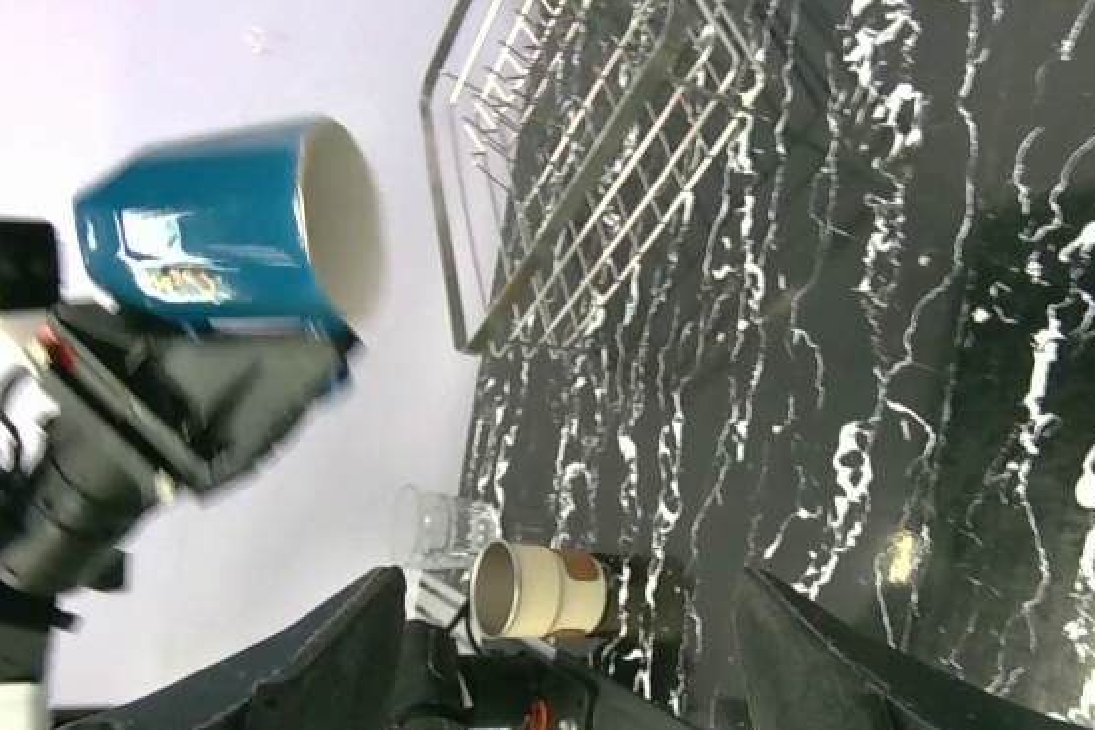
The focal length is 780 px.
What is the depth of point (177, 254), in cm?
29.8
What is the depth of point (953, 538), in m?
0.37
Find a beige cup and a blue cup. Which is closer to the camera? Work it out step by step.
Beige cup: at (532, 592), depth ≈ 57.3 cm
Blue cup: at (237, 227), depth ≈ 28.9 cm
Depths: 28.9 < 57.3
Closer: blue cup
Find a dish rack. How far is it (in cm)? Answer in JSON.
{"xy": [580, 116], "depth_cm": 74.8}
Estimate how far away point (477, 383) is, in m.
0.88
